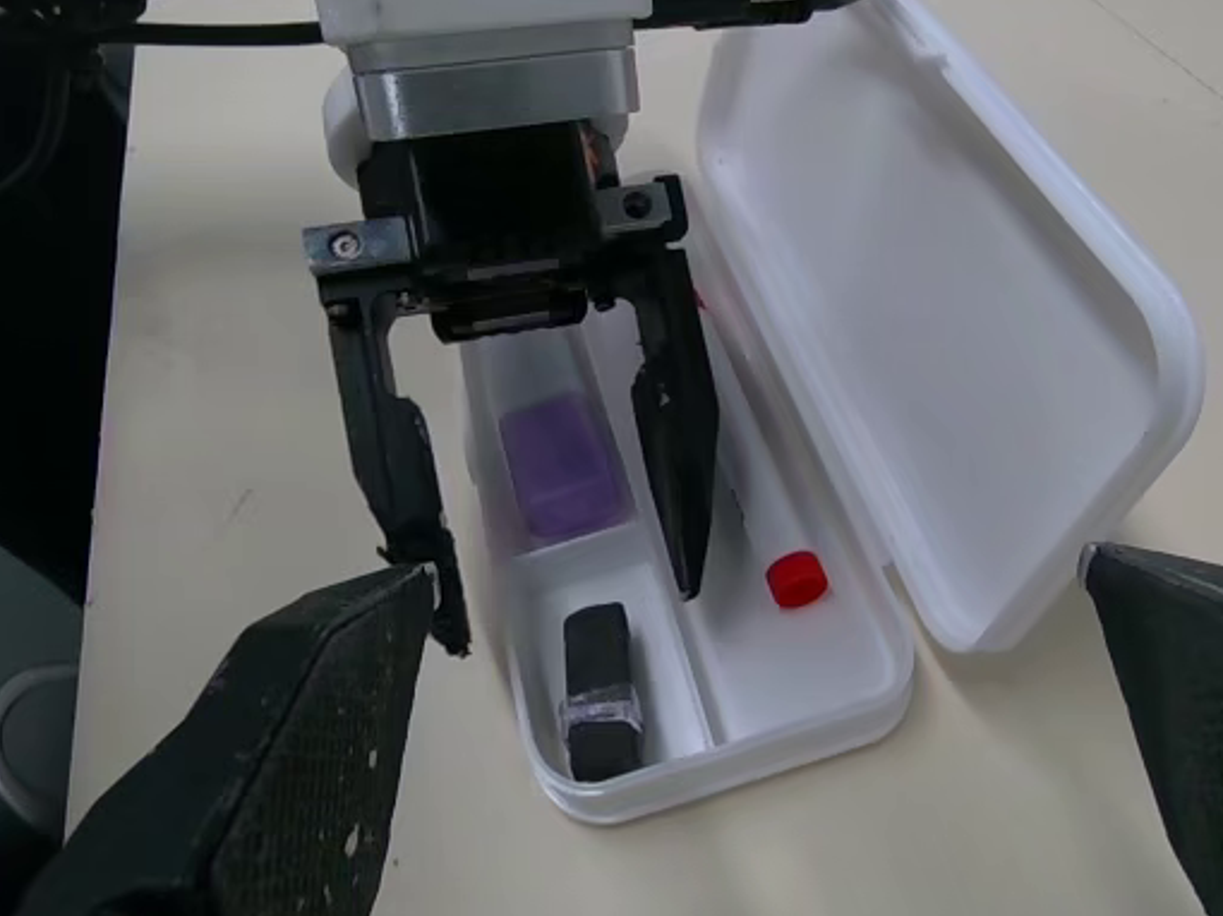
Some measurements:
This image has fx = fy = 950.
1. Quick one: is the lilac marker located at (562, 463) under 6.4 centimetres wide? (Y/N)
Y
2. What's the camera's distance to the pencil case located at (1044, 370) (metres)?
0.18 metres
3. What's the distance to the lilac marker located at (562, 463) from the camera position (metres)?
0.24 metres
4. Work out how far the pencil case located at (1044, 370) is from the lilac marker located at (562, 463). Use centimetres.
12 centimetres
